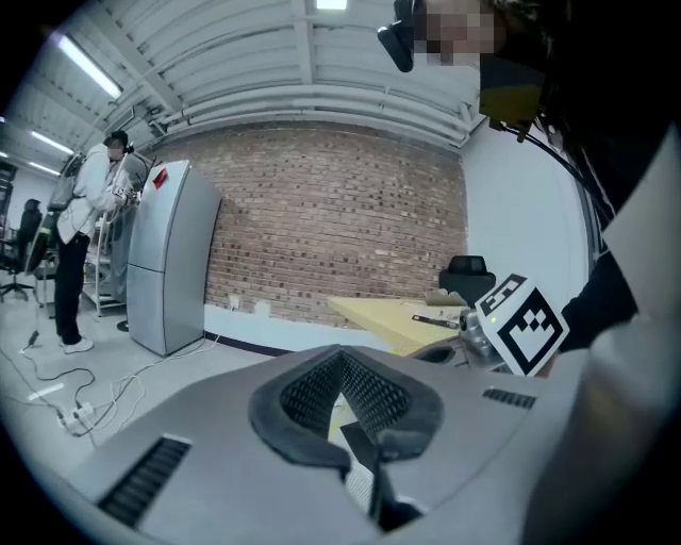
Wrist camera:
If I drew a straight line from the spot at pixel (221, 150) to the spot at pixel (399, 223), how long would it be (m)? Roughly is fine.
Answer:
2.2
Distance to the spot at pixel (399, 223) exceeds distance to the spot at pixel (345, 314) by how much (m)? Roughly is fine.
Answer:
0.9
Tell me the distance from the viewpoint to the spot at pixel (418, 235). I need it in m. Roughly is fine.
Answer:
1.5
Compute the norm of the vector from the spot at pixel (345, 314) to the spot at pixel (363, 275). I need it in m. Roughly is fine.
Answer:
0.9
What distance separates the spot at pixel (299, 260) from the camera (m)? Roughly is fine.
Answer:
1.4
Camera-to-spot at pixel (385, 122) range (m)? Roughly is fine.
Answer:
1.4
More than 0.9m between the camera and the spot at pixel (221, 150)? Return a boolean.
Answer:
True
